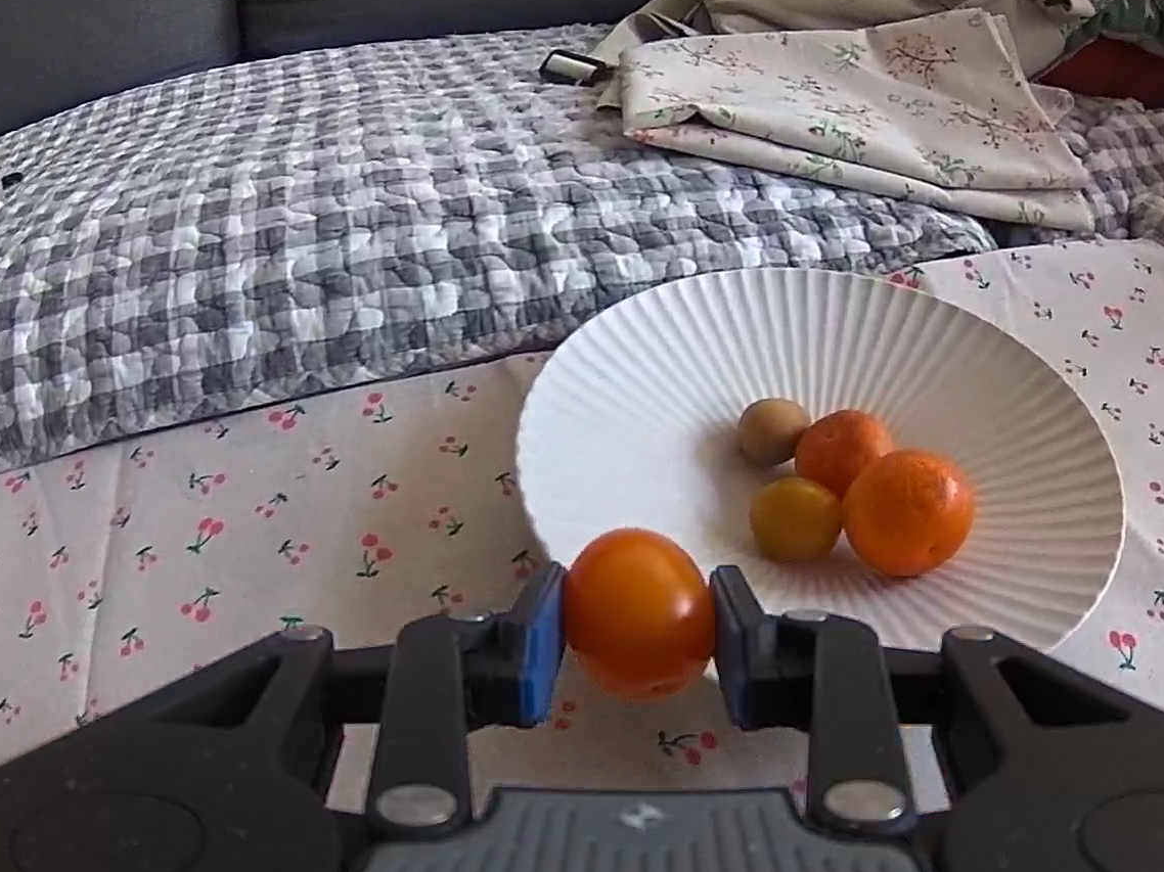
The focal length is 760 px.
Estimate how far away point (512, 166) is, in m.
0.391
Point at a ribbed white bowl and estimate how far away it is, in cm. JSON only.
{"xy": [671, 370], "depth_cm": 30.2}
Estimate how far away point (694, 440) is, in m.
0.288
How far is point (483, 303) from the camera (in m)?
0.342
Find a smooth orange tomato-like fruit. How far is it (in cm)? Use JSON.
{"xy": [637, 612], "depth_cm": 13.2}
